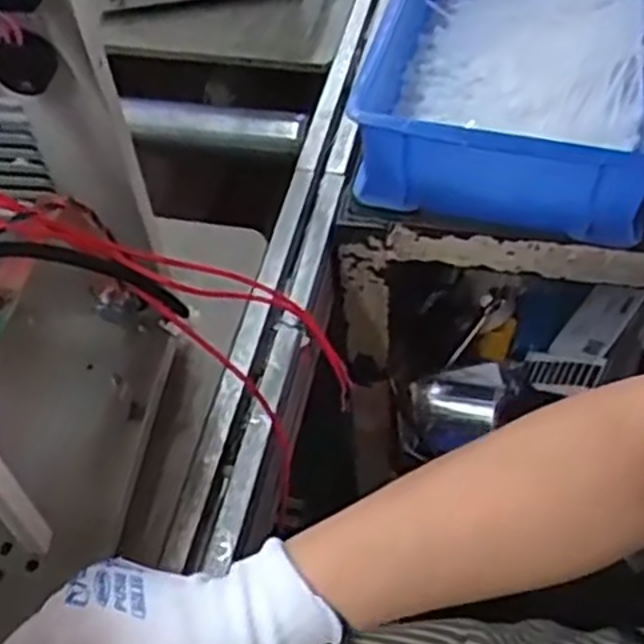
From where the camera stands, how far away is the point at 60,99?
415 millimetres

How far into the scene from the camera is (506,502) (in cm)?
38.3

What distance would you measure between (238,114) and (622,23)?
33.3 cm

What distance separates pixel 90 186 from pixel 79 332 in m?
0.117

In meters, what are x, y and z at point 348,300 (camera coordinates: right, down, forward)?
(0.022, -0.017, 0.675)

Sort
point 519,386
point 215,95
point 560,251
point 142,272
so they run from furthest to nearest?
point 215,95 → point 519,386 → point 560,251 → point 142,272

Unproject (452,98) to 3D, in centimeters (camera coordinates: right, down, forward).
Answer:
(10.1, -17.3, 64.4)

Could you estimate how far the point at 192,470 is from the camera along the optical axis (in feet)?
1.631

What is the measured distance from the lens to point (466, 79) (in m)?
0.650

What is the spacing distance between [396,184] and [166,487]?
0.256 metres

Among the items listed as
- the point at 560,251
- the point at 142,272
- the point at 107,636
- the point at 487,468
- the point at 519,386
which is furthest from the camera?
the point at 519,386

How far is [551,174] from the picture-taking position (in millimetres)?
534

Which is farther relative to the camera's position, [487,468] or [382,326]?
[382,326]

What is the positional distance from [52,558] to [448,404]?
0.492 m

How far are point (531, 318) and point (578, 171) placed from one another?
449 mm

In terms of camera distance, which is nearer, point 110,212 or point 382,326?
point 110,212

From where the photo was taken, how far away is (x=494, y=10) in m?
0.730

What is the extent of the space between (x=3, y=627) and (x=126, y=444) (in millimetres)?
111

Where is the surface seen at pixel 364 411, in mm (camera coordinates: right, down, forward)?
(43, 90, 844)

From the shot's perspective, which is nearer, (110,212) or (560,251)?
(110,212)

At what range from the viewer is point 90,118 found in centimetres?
42.4

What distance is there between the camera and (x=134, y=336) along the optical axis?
540mm

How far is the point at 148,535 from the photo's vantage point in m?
0.474
